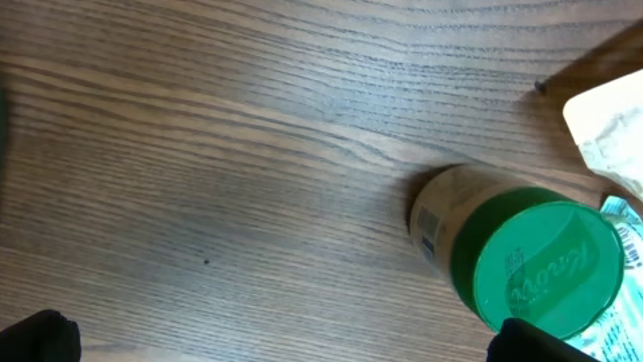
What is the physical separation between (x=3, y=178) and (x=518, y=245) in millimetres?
267

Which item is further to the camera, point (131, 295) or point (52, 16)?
point (131, 295)

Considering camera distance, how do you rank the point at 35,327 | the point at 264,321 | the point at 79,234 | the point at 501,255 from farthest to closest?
the point at 264,321
the point at 79,234
the point at 501,255
the point at 35,327

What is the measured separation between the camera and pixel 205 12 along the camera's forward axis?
0.745 feet

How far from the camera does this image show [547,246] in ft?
0.618

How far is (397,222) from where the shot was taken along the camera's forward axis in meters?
0.266

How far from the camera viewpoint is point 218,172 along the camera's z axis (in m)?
0.245

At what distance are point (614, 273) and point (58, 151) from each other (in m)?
0.279

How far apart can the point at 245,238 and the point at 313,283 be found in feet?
0.167

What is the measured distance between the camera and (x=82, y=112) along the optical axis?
22.8 centimetres

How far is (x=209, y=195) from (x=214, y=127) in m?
0.040

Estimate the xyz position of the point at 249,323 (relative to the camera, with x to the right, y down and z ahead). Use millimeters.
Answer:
(-46, 89, 267)

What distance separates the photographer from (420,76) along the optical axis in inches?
9.84

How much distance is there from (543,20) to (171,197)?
232 millimetres

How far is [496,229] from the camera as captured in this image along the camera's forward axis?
184mm

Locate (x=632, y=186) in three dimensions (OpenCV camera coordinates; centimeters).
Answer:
(16.6, 0.3, 24.8)

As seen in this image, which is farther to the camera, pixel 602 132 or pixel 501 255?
pixel 602 132

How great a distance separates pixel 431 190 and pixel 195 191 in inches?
5.23

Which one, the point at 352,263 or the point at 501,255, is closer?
the point at 501,255

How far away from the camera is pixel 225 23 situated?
0.754 feet

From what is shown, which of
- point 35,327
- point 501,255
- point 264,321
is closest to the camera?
point 35,327

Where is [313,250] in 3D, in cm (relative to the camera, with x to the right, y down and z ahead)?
(-0.6, 4.2, 26.3)

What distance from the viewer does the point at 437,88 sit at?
0.253 m
